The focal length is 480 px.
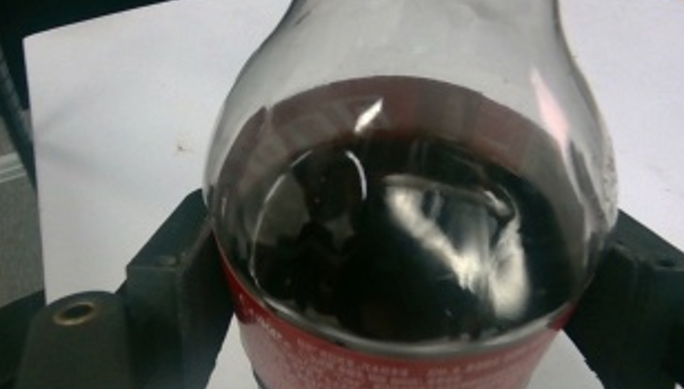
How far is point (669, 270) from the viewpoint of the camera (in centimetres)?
7.6

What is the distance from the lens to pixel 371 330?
0.069m

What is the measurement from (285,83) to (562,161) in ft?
0.141

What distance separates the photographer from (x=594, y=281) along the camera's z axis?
0.090 meters

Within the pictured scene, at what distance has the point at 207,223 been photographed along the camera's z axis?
0.089m

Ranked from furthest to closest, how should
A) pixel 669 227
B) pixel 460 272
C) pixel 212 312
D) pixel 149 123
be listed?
pixel 149 123 → pixel 669 227 → pixel 212 312 → pixel 460 272

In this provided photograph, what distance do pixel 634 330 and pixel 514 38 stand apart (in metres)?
0.053

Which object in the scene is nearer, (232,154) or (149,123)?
(232,154)

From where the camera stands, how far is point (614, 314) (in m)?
0.084

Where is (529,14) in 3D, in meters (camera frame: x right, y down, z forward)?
(0.025, -0.024, 0.063)

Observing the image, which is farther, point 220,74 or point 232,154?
point 220,74

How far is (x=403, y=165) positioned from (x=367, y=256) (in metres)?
0.014

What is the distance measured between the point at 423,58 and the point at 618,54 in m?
0.344

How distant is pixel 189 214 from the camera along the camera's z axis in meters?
0.093

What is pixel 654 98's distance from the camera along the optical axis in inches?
12.02

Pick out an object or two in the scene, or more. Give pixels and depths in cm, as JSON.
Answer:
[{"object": "small cola bottle", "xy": [407, 207], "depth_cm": 6.7}]

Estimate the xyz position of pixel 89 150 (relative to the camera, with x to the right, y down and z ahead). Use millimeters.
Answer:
(-160, -28, 305)

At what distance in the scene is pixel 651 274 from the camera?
7.7 cm
